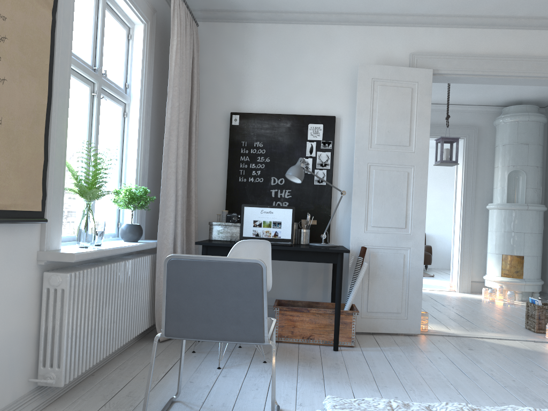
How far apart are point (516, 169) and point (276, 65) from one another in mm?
4114

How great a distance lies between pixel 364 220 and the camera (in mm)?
4106

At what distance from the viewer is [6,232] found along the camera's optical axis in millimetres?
2009

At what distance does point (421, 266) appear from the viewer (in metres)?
4.15

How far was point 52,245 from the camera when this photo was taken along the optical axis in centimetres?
234

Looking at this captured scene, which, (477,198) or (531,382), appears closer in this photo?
(531,382)

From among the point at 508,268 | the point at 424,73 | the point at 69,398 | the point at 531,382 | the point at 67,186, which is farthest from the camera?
the point at 508,268

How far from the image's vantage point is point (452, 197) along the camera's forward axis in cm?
1108

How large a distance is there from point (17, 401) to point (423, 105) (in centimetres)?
366

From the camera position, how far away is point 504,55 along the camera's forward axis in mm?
4167

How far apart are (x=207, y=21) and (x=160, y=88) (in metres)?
0.90

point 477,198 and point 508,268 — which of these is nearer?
point 508,268

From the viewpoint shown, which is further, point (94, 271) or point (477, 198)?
point (477, 198)

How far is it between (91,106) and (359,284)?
94.0 inches

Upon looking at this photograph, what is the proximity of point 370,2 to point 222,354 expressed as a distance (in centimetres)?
307

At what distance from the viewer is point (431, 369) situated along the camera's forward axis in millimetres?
3201

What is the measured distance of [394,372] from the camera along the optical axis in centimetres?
309

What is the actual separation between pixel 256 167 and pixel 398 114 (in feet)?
4.36

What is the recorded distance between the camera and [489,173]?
716cm

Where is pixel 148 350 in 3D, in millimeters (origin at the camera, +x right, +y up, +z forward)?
(-874, -951, 3304)

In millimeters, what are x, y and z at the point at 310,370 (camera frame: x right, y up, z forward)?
(236, -1004, 3058)

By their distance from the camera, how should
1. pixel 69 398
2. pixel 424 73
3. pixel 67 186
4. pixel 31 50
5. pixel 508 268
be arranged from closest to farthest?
pixel 31 50 → pixel 69 398 → pixel 67 186 → pixel 424 73 → pixel 508 268

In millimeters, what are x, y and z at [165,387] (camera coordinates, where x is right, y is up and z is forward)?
(-602, -958, 2621)
